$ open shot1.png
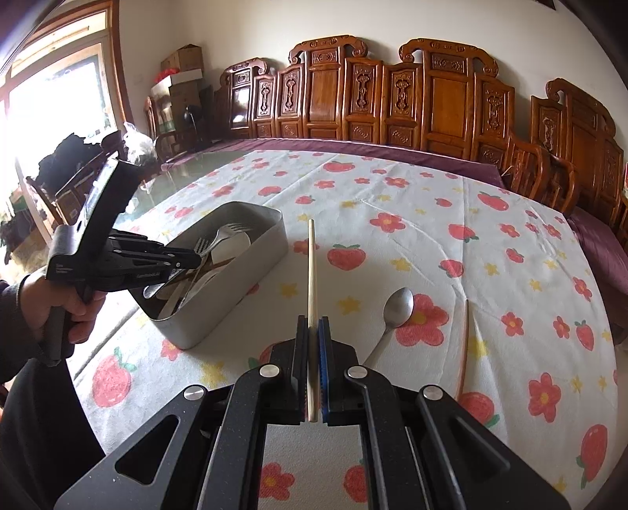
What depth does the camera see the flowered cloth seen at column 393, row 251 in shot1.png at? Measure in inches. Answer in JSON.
{"estimate_in": 12.3}

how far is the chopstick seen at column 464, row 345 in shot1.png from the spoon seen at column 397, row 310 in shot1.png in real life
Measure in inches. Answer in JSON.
{"estimate_in": 3.2}

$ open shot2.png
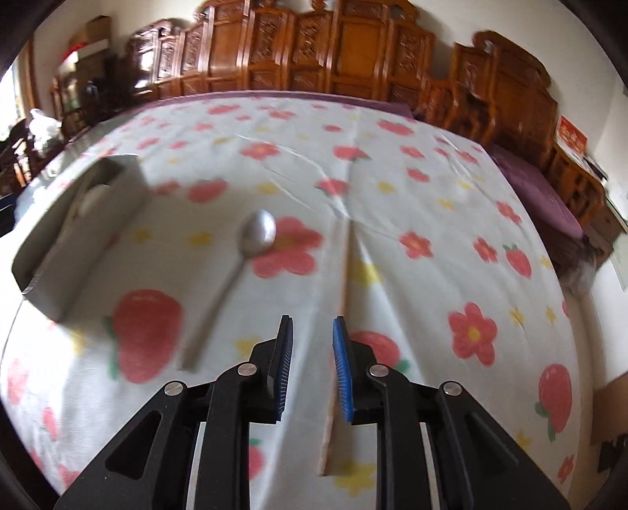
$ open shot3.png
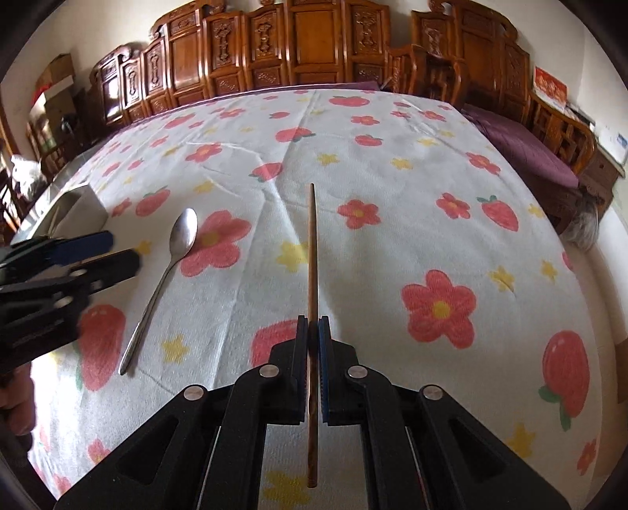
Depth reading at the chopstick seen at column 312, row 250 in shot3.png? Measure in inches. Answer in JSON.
{"estimate_in": 6.4}

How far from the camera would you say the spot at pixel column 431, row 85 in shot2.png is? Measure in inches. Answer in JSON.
{"estimate_in": 26.1}

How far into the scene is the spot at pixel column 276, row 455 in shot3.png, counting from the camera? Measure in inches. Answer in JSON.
{"estimate_in": 3.7}

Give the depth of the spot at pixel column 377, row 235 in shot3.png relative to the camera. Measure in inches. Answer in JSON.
{"estimate_in": 6.9}

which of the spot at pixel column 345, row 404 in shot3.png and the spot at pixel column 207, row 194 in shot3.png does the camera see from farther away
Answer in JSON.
{"estimate": "spot at pixel column 207, row 194 in shot3.png"}

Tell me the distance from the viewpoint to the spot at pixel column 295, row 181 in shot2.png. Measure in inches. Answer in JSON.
{"estimate_in": 10.3}

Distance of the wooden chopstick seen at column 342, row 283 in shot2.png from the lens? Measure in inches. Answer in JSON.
{"estimate_in": 7.3}

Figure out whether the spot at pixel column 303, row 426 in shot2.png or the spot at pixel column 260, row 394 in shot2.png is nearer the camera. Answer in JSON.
{"estimate": "spot at pixel column 260, row 394 in shot2.png"}

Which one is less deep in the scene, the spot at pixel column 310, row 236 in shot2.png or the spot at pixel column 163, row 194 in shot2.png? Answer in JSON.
{"estimate": "spot at pixel column 310, row 236 in shot2.png"}

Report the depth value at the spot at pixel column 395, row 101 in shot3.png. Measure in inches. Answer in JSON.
{"estimate_in": 15.4}

